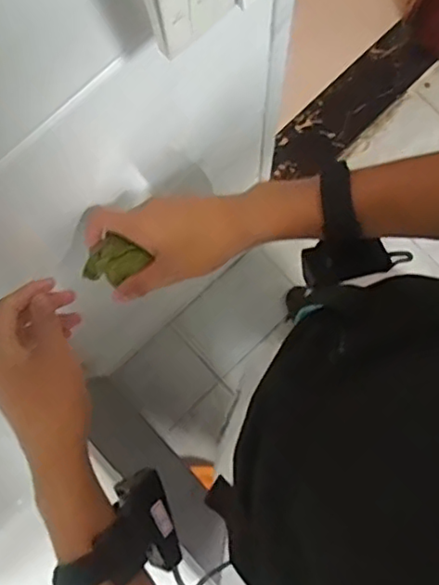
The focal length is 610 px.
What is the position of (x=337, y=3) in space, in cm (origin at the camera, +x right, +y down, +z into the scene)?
(33.0, -81.0, 164.4)

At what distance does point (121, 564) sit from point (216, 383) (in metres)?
1.174

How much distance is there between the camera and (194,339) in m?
1.594

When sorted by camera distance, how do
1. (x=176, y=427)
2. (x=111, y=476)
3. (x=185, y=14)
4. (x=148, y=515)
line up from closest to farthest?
(x=185, y=14) < (x=148, y=515) < (x=111, y=476) < (x=176, y=427)

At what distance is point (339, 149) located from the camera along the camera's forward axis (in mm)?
1647

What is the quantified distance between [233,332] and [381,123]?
71.2 cm

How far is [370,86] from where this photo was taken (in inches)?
65.41

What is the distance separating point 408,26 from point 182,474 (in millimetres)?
1328

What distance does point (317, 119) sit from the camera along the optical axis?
1652 mm

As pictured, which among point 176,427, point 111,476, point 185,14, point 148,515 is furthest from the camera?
point 176,427

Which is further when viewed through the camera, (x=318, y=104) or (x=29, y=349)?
(x=318, y=104)

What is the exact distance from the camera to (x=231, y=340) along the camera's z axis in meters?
1.587

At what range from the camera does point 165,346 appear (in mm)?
1590

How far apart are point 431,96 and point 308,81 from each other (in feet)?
1.175

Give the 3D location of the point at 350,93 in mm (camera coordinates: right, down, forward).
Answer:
(365, -555, 1658)

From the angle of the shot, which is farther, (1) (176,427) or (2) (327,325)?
(1) (176,427)

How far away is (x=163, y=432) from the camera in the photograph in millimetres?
1603

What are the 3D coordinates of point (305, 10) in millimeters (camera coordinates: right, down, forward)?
(239, -780, 1627)

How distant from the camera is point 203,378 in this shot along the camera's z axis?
1609 millimetres

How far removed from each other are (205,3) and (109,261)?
0.917 feet

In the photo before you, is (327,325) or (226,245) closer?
(226,245)

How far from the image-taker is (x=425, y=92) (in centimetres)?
167.8

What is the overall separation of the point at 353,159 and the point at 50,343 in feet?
4.380
